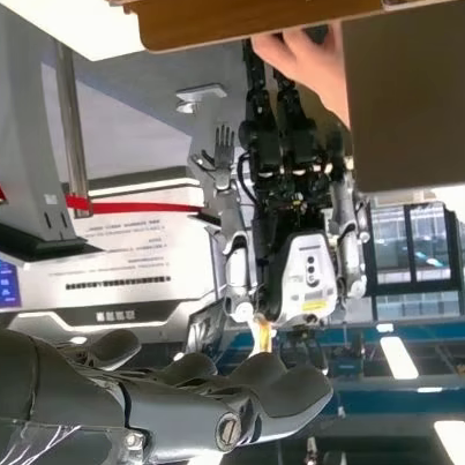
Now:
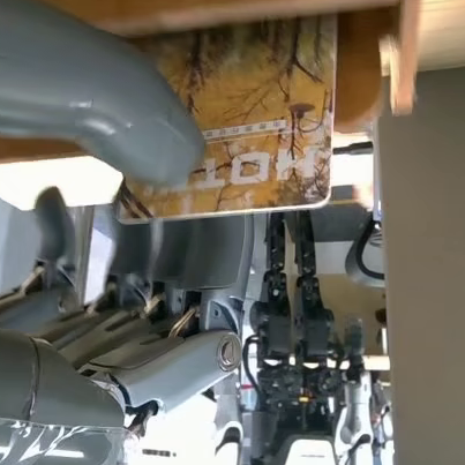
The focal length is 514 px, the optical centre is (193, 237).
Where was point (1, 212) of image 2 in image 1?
[0, 70]
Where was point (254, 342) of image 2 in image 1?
[246, 159]
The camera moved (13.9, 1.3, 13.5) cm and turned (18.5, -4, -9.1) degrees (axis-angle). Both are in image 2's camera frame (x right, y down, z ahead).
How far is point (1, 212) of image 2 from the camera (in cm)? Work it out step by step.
Same point in image 1: (0, 70)
Lens distortion: small
Without the rotation = (0, 70) rotated by (-18.5, 4, 9.1) degrees = (63, 219)
Disparity in x = 63 - 1 = 62 px
Pixels from centre = 63 - 193 = -130 px
Depth = (focal length * move right - pixels from centre * move ahead) / disparity = (514 * 13.9 - (-130) * 13.5) / 62 = (7144.6 - (-1755)) / 62 = 8899.6 / 62 = 143.5 cm
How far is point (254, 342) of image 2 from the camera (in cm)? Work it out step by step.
Same point in image 1: (246, 159)
Lens distortion: small
Without the rotation = (246, 159) rotated by (-18.5, 4, 9.1) degrees = (282, 338)
Disparity in x = 282 - 254 = 28 px
Pixels from centre = 282 - 193 = 89 px
Depth = (focal length * move right - pixels from centre * move ahead) / disparity = (514 * 13.9 - 89 * 13.5) / 28 = (7144.6 - 1201.5) / 28 = 5943.1 / 28 = 212.3 cm
